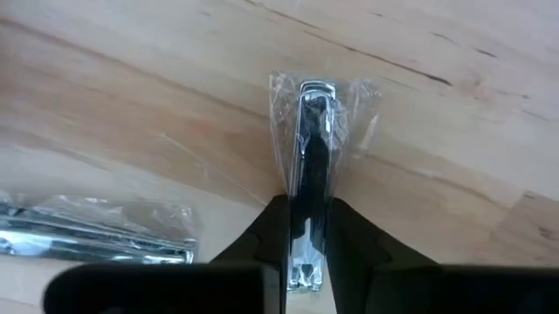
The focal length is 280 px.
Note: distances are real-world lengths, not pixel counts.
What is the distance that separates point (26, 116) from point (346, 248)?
0.349ft

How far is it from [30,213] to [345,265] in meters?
0.112

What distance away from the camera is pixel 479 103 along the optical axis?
0.087 metres

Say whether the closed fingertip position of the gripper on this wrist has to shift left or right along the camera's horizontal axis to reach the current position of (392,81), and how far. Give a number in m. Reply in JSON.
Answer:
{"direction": "right", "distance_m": 0.023}

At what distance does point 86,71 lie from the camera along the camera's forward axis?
8.5cm

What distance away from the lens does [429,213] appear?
10.3 centimetres

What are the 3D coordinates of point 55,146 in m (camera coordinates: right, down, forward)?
(-0.075, -0.004, 0.095)

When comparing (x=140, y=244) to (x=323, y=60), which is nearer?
(x=323, y=60)

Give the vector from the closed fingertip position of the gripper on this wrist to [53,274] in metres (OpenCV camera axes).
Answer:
(-0.104, 0.029, 0.007)

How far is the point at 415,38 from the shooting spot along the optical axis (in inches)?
3.17

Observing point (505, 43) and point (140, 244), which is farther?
point (140, 244)

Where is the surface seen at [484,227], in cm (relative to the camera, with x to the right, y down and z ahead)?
(7.6, 2.5, 10.5)

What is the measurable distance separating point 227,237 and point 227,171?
28 millimetres

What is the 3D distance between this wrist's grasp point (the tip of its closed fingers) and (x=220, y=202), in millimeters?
33

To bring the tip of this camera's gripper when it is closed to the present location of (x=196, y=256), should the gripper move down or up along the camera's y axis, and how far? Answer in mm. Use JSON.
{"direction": "down", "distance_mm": 20}

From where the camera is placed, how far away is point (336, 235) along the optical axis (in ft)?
0.263

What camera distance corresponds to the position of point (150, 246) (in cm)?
10.7

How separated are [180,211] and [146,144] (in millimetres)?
26

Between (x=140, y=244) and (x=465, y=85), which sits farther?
(x=140, y=244)

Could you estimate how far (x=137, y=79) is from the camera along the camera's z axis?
0.282ft

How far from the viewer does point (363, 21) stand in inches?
3.12

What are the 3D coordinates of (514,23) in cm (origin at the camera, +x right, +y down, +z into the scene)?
(6.6, -3.8, 7.9)

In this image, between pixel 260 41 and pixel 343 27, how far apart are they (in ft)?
0.078

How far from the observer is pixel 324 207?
9.8 cm

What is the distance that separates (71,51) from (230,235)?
0.078 metres
